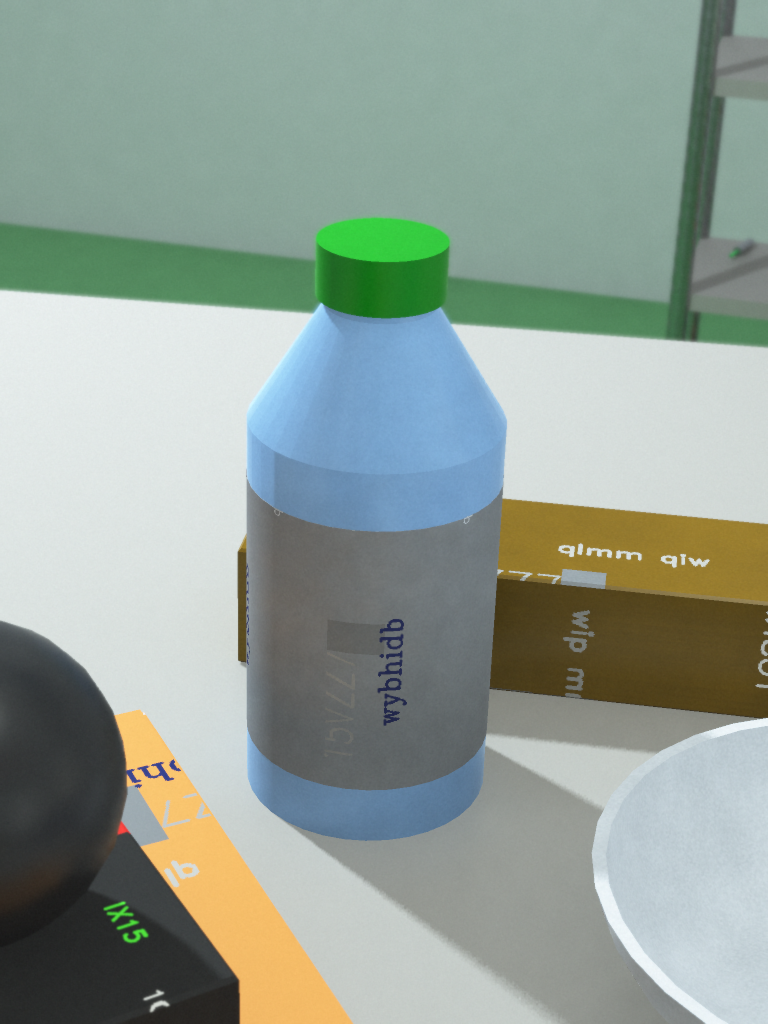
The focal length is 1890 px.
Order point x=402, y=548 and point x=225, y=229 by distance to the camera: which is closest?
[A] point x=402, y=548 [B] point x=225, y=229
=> A
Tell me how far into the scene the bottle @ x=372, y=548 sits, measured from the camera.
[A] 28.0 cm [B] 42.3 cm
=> B
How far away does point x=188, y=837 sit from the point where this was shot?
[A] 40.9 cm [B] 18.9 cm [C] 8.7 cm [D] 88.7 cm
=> A
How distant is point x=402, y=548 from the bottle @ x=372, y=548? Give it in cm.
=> 0.7 cm
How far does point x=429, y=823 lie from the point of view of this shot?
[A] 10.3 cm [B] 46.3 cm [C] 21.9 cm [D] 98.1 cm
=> B
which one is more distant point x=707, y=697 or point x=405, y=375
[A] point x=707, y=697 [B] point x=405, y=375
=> A
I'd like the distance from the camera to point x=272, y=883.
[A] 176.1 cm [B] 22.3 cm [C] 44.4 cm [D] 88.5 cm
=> C
